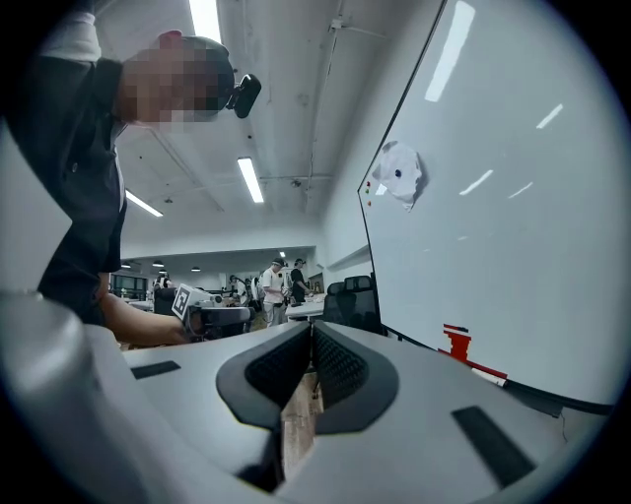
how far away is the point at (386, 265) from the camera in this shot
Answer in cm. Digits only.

73.0

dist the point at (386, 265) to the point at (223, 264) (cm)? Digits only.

515.3

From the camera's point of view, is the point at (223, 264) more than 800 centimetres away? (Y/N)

N

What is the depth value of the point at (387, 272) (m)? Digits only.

0.726

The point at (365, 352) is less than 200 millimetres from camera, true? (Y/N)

Y

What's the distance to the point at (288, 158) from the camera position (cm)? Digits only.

240.9

